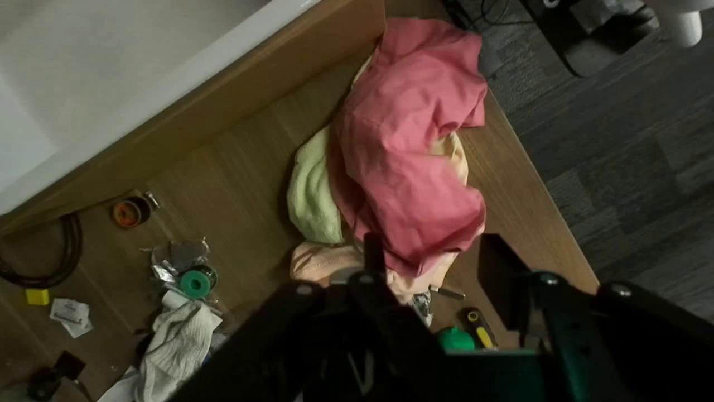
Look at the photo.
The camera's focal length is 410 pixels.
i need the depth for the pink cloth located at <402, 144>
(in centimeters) 51
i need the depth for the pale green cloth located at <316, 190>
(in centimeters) 58
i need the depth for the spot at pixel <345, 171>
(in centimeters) 58
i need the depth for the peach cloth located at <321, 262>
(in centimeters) 61
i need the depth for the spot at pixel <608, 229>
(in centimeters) 138
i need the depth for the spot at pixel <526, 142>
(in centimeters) 134
